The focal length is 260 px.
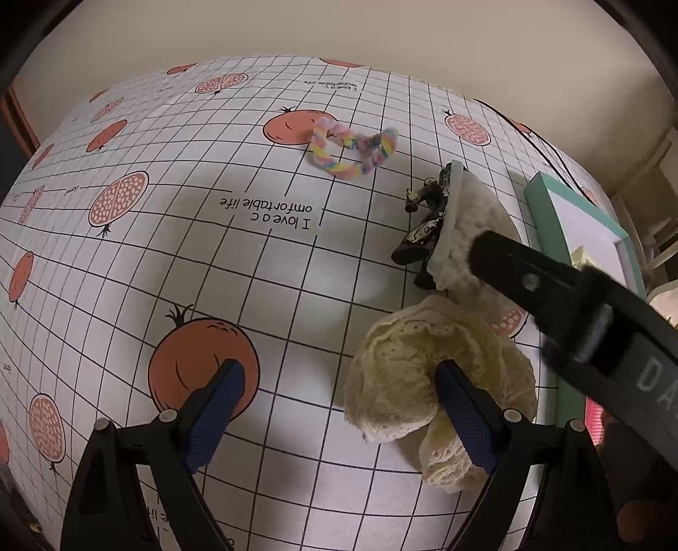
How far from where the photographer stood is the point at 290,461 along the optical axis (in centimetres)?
11.0

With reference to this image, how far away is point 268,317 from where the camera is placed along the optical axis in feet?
0.449

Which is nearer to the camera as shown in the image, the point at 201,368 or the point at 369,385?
the point at 369,385

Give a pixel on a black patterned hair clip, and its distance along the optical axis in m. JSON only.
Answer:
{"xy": [428, 216], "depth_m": 0.144}

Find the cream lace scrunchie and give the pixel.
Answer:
[428, 382]

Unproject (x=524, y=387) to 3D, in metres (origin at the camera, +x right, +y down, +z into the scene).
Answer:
(0.095, 0.049, 0.101)

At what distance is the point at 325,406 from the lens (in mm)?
123

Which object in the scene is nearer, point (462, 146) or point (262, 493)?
point (262, 493)

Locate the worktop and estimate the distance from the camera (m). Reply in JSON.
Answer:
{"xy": [271, 271], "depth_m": 0.147}

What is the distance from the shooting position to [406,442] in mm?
118

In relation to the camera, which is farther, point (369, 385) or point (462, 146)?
point (462, 146)

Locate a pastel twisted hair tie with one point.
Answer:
[352, 148]

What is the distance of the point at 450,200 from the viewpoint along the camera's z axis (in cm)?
12.1

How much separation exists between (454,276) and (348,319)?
0.204ft

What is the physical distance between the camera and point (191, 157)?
178mm

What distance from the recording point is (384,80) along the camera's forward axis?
26.2 centimetres

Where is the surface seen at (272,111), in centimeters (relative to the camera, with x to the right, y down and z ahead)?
(-6.6, -18.1, 21.0)

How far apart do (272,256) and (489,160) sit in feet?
0.796

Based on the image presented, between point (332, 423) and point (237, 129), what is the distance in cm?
24.6

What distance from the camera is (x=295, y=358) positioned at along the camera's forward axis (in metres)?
0.130

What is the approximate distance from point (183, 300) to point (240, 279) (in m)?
0.038
